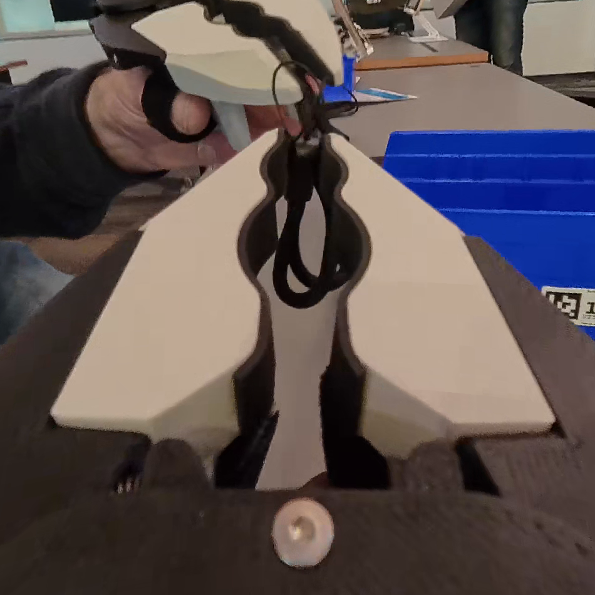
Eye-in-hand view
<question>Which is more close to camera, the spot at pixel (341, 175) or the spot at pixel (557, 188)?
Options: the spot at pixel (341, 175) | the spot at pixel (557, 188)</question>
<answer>the spot at pixel (341, 175)</answer>
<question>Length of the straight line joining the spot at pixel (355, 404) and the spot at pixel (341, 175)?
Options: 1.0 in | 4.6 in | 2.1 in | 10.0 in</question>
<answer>2.1 in</answer>
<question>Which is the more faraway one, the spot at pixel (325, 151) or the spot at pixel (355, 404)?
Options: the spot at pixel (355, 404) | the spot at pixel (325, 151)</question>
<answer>the spot at pixel (325, 151)</answer>
